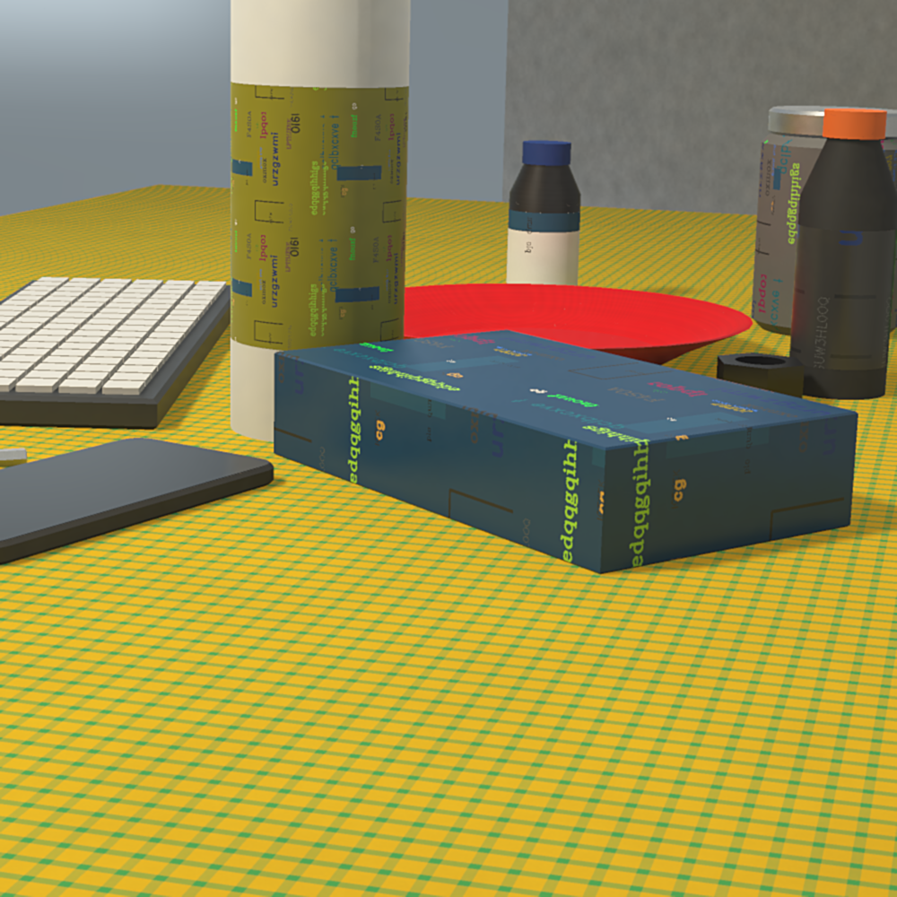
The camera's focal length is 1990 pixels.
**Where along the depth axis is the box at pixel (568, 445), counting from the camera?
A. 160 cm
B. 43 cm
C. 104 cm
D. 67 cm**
D

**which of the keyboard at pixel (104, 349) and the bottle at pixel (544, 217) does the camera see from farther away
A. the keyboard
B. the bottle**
B

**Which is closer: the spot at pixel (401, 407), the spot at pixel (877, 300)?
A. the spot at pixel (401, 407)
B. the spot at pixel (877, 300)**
A

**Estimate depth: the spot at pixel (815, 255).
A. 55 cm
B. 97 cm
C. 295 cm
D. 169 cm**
B

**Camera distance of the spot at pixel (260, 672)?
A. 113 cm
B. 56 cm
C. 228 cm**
B

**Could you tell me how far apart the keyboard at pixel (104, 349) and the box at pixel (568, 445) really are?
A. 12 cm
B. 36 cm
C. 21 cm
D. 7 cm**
B

